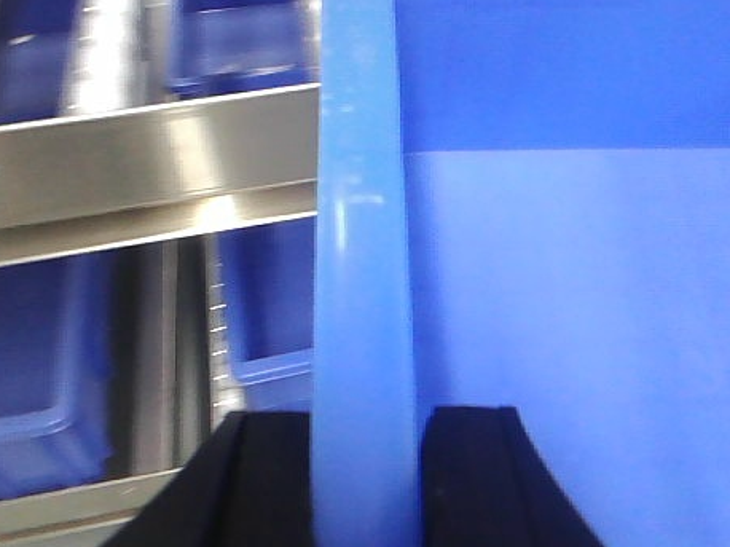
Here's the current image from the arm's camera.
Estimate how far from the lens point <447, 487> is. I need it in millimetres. 93
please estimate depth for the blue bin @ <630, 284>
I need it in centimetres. 31.0
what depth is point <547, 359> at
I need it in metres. 0.290
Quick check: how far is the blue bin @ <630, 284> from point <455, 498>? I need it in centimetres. 23.9
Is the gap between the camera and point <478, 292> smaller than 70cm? Yes
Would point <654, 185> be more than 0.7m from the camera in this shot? No
